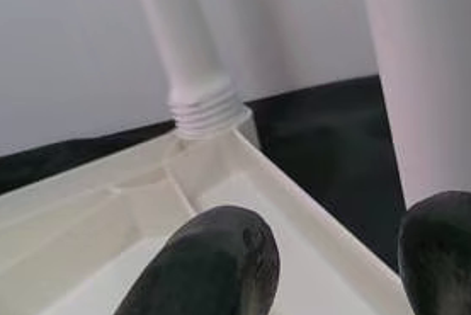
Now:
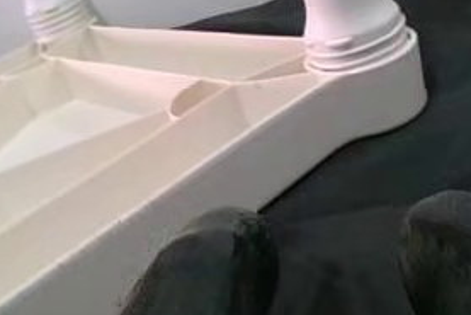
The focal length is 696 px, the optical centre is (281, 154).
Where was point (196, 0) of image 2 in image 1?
hidden
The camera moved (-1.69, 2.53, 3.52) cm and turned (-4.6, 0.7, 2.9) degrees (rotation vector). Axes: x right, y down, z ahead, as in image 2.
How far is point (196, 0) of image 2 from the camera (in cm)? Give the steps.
In image 1: hidden, so can't triangulate
Estimated depth ~ 53.5 cm
